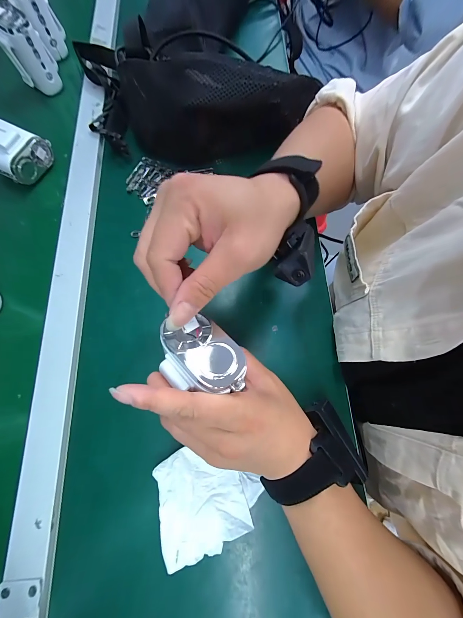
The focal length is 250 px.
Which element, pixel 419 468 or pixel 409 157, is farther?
pixel 409 157

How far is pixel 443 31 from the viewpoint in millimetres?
543

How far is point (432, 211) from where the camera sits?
0.683 feet

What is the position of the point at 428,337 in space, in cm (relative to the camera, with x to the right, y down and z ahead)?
(13.9, 2.3, 18.3)

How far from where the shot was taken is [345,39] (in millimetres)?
638

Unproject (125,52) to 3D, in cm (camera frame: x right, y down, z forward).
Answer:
(-15.5, -36.1, 38.4)

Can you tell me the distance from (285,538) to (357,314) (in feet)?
0.71

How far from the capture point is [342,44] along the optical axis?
2.115ft

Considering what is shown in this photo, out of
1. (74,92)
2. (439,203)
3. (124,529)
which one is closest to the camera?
(439,203)

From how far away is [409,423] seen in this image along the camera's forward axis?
18.9cm

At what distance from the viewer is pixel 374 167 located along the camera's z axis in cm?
25.2

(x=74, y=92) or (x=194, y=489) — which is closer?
(x=194, y=489)

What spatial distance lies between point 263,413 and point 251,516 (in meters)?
0.14

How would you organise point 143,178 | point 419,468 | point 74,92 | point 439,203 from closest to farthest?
point 419,468 → point 439,203 → point 143,178 → point 74,92

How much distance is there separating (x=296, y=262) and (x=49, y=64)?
20.88 inches

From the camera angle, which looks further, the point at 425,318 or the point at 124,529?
the point at 124,529

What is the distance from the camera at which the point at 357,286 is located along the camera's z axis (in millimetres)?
233

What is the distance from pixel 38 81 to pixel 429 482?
0.71m

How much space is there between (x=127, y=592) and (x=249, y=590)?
115mm

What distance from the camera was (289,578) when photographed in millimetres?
210

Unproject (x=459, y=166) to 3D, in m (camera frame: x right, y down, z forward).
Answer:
(0.151, -0.092, 0.183)

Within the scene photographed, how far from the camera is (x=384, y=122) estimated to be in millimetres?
238
